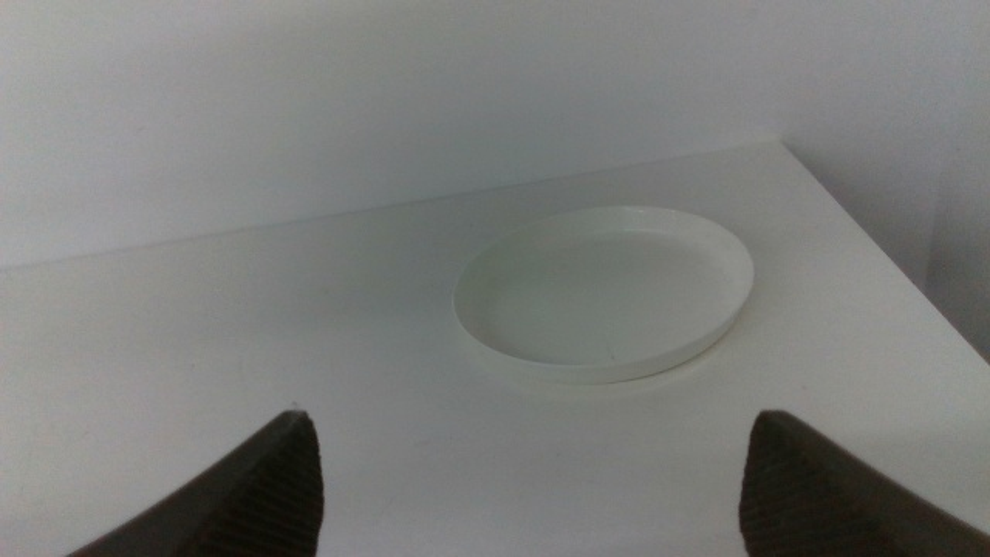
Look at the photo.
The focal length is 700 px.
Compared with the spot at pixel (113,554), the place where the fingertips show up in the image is higher.
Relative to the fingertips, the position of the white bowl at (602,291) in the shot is higher.
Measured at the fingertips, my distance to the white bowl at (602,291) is 339 millimetres.
